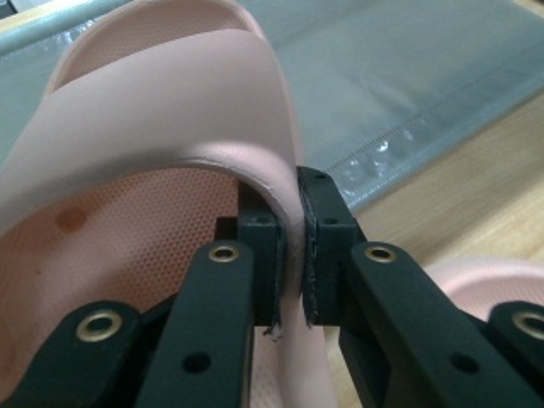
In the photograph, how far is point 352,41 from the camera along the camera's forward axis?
0.26m

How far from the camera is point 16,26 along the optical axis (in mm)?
277

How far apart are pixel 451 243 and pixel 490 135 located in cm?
8.0

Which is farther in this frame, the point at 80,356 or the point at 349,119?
the point at 349,119

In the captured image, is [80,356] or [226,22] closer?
[80,356]

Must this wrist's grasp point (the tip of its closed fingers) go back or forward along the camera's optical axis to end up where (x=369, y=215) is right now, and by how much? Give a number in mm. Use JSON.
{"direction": "forward", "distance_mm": 91}

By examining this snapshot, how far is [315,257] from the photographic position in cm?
8.2

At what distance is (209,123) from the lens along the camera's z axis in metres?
0.09

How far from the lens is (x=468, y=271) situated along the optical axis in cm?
13.7

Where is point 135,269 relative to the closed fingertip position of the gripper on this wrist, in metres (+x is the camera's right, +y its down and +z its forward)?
(-0.053, 0.030, 0.031)

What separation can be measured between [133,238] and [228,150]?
0.08m

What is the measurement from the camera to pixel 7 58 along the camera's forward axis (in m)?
0.26

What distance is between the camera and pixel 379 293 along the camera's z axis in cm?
6.4

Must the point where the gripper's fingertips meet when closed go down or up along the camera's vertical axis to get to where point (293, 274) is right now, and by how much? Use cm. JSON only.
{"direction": "down", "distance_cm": 2.1}

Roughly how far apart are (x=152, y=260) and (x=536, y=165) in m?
0.21

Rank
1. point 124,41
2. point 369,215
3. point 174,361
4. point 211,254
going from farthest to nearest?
point 369,215
point 124,41
point 211,254
point 174,361

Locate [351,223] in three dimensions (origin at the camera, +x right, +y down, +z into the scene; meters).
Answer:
(0.018, 0.004, 0.083)

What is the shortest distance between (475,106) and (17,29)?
13.07 inches

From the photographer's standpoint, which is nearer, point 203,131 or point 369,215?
point 203,131

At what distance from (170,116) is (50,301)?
0.267 feet

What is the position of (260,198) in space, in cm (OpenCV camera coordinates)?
(-0.3, -0.1, 9.0)

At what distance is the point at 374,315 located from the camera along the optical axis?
0.06m

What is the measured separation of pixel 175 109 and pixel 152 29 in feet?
0.22

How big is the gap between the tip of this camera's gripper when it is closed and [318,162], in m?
0.11

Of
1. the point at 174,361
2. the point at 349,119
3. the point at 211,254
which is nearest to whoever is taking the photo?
the point at 174,361

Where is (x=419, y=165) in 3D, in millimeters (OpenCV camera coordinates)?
(83, -22, 211)

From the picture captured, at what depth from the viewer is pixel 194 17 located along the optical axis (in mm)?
145
